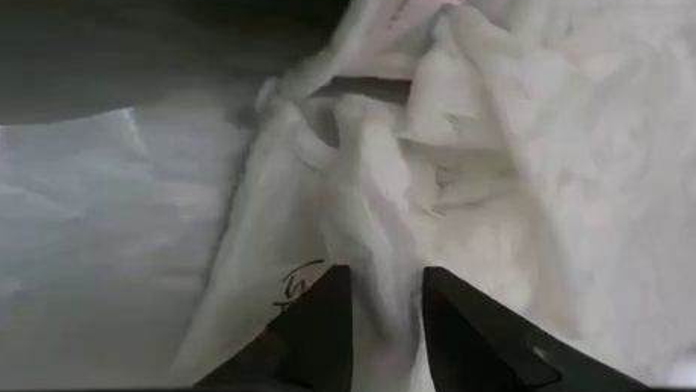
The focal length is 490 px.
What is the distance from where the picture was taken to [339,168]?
132 mm

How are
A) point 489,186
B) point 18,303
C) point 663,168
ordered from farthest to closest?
point 663,168 → point 489,186 → point 18,303

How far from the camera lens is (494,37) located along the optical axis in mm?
150

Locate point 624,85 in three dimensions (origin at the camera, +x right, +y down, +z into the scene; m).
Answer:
(0.116, -0.046, 0.206)

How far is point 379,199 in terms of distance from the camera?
12.7cm

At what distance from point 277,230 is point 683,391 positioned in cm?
10.3

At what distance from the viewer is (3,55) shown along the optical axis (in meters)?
0.103

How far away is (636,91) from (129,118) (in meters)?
0.201

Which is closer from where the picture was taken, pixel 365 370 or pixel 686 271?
pixel 365 370

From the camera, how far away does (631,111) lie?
0.692ft

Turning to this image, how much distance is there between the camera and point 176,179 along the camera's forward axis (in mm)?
121

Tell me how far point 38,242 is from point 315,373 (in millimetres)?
77

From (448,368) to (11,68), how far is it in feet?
0.356

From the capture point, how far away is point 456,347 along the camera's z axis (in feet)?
0.262

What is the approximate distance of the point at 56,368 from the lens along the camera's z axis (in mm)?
104

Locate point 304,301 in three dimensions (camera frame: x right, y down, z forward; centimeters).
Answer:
(-0.8, 1.8, 8.5)

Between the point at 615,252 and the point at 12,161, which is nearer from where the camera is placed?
the point at 12,161

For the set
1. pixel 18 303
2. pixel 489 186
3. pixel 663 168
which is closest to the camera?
pixel 18 303

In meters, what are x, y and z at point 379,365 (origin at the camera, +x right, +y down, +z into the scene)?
(0.008, 0.042, 0.119)

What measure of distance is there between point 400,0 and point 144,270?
88 mm

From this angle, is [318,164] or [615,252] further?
[615,252]

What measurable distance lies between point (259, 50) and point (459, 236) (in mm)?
81

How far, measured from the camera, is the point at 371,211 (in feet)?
0.411
